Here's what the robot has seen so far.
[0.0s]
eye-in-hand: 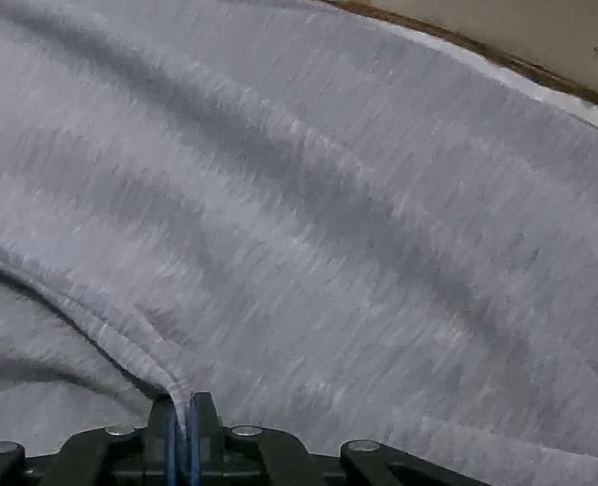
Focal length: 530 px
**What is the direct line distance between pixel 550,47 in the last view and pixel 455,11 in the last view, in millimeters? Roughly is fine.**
78

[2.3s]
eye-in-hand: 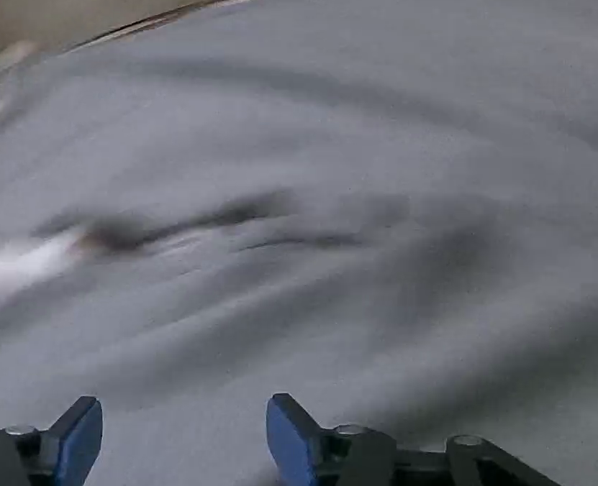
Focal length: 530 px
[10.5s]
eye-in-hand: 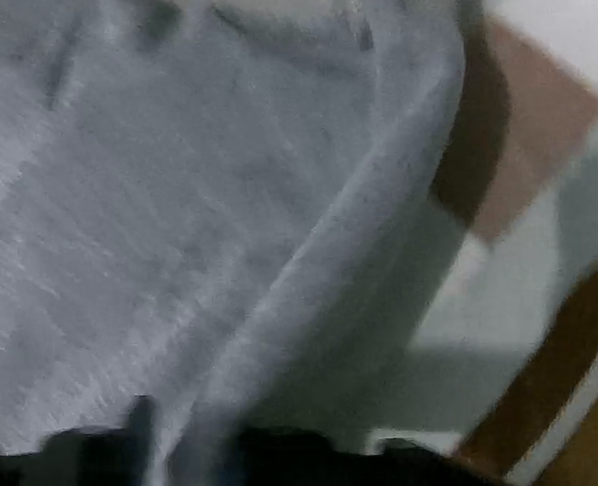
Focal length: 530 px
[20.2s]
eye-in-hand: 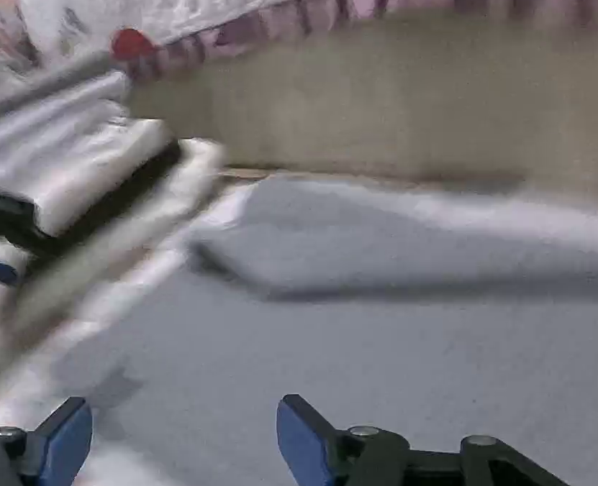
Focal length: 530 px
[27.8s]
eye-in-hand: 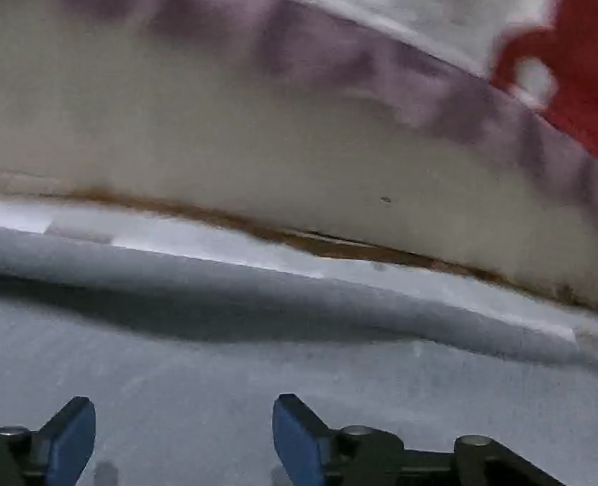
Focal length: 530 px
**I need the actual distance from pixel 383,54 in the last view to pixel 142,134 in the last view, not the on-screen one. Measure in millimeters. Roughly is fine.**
175

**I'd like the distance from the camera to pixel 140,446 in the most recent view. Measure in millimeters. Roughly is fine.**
184

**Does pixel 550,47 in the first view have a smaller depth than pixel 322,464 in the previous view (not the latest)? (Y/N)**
N

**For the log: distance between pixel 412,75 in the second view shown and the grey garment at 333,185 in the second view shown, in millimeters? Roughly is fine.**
105

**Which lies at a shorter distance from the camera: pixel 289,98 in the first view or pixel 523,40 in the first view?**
pixel 289,98 in the first view

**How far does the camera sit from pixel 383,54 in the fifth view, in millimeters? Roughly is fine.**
307

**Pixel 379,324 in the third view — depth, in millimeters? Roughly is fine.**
155

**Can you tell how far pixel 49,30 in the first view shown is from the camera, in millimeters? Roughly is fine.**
304

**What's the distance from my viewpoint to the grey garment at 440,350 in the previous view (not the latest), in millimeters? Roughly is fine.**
330

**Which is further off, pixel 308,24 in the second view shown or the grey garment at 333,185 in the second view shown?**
pixel 308,24 in the second view shown

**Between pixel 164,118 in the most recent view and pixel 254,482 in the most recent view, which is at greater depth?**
pixel 164,118 in the most recent view

